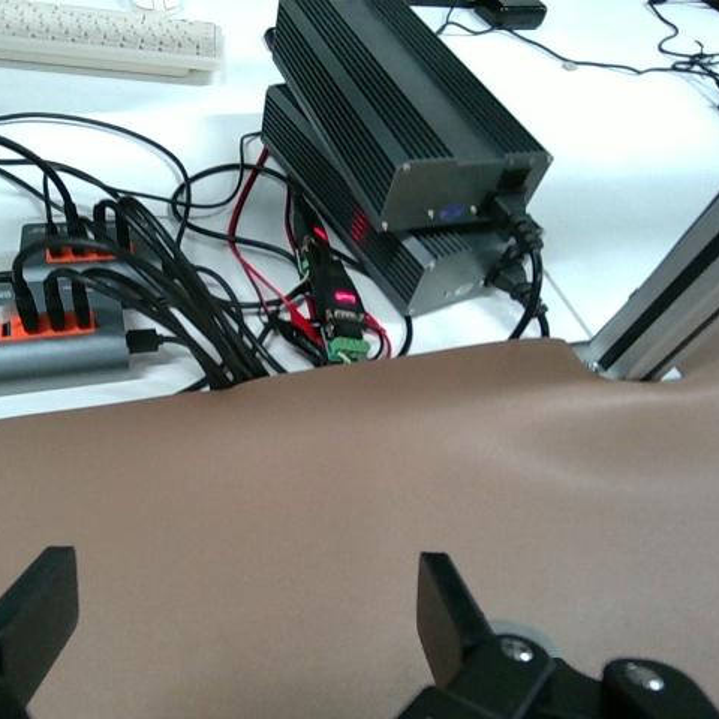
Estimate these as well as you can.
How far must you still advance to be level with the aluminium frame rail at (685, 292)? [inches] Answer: approx. 7.7 inches
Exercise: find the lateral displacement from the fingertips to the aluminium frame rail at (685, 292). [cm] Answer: right by 25.4 centimeters
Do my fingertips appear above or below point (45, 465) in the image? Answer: below
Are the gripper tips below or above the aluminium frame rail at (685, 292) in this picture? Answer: below
